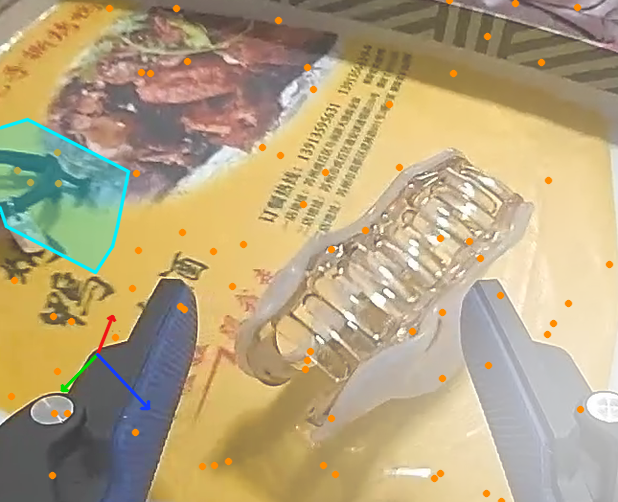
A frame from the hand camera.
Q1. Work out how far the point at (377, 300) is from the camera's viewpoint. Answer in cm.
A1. About 13.5 centimeters.

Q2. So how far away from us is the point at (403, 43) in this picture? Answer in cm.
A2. About 25.3 centimeters.

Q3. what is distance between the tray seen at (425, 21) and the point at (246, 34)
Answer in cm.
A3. About 8.8 centimeters.

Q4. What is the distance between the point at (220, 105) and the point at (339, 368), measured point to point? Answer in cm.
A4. About 14.4 centimeters.

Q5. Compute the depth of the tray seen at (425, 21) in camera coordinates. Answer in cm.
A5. About 24.2 centimeters.

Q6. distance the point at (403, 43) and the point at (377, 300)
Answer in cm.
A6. About 16.0 centimeters.

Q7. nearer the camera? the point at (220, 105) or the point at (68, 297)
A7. The point at (68, 297).

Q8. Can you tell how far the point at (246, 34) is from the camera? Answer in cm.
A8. About 27.1 centimeters.

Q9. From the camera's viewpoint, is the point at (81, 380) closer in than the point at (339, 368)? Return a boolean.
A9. True

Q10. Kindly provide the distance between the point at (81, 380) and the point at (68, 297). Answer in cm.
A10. About 10.5 centimeters.

